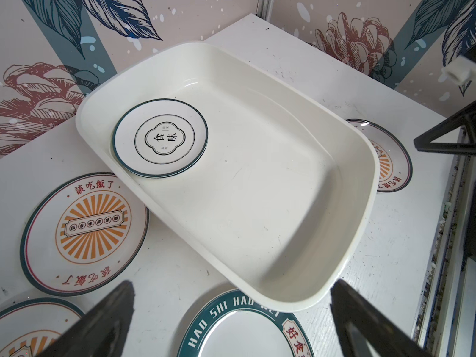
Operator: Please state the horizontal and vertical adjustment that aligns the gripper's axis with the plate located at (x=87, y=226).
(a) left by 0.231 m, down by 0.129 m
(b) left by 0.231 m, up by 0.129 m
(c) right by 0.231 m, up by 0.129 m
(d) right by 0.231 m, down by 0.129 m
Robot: (a) left by 0.231 m, down by 0.129 m
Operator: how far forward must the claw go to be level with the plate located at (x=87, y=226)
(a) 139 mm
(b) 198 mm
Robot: (b) 198 mm
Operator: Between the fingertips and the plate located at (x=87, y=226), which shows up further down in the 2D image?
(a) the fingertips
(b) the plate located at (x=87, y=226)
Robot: (a) the fingertips
